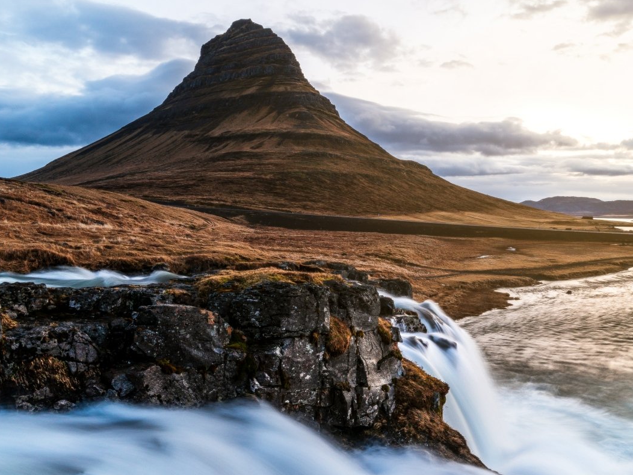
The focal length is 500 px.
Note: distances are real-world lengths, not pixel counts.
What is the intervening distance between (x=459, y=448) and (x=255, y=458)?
5151 millimetres

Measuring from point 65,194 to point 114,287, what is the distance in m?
59.4

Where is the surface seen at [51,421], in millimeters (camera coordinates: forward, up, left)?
(9817, -3542, 5138)

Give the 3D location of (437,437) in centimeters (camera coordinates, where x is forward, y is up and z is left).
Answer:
(1251, -486, -296)

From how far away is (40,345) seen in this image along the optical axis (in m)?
10.0

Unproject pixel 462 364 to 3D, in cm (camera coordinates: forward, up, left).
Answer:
(1910, -474, -548)

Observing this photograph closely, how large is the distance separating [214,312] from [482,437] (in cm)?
919

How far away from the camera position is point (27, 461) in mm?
8955

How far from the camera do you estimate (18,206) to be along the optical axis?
47.7m

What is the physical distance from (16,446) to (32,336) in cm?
198

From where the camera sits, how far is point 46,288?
11963mm

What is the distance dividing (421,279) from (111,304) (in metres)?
32.4

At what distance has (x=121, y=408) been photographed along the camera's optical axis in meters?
10.3

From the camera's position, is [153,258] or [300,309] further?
[153,258]

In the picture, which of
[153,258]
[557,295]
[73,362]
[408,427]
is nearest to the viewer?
[73,362]

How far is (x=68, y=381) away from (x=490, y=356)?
18220 mm

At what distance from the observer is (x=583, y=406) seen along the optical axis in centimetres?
1770

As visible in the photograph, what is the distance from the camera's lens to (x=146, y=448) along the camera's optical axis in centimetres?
972

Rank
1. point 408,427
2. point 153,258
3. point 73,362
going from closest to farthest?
1. point 73,362
2. point 408,427
3. point 153,258

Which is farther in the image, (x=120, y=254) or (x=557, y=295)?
(x=557, y=295)

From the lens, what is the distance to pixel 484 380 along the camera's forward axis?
19349mm

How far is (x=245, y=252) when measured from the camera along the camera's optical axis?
104ft

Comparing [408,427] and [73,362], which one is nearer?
[73,362]
